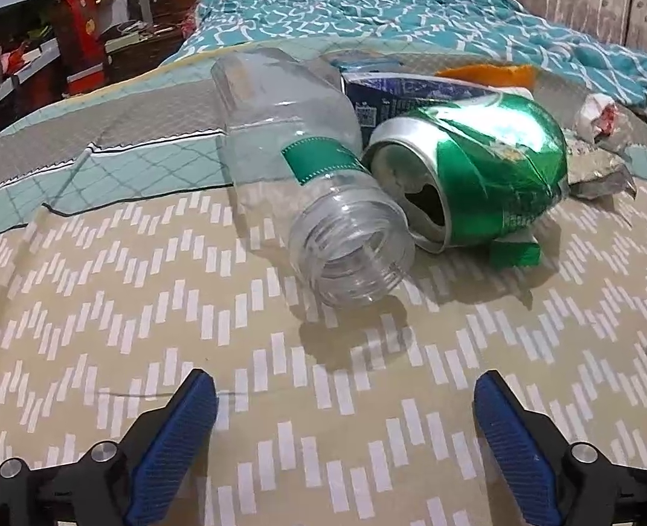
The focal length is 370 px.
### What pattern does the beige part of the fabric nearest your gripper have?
It has rows of short white dashes arranged in a staggered pattern.

### closer to camera: pixel [121, 228] or the teal quilt @ [387, 16]?
Pixel [121, 228].

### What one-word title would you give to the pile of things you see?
Trash

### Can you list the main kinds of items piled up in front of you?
Clear container, drink can, crumpled wrappers

